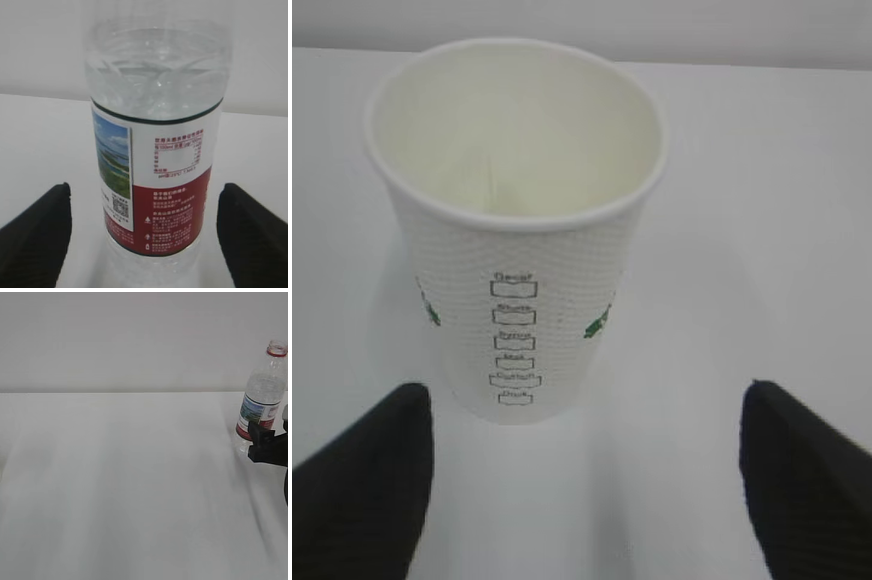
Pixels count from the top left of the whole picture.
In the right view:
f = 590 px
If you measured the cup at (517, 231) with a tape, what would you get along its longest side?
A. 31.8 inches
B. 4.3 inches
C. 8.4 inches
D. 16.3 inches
B
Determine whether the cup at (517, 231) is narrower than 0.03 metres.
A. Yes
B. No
B
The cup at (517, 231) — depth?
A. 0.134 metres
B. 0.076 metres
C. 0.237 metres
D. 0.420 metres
A
